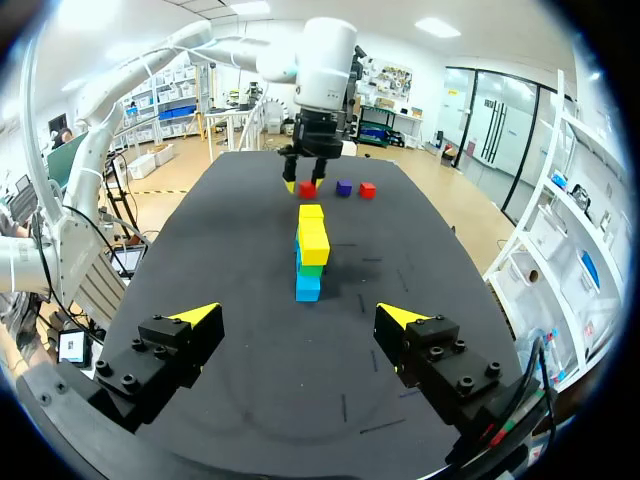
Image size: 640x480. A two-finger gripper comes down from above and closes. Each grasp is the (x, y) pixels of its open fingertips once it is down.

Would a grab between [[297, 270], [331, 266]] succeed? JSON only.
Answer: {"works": true}

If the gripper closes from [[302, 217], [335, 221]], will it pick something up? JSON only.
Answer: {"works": false, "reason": "slips"}

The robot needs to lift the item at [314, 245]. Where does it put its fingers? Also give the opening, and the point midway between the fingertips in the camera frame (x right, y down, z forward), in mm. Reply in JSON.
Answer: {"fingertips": [[287, 243], [332, 240]], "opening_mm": 64, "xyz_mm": [6, 12, 294]}

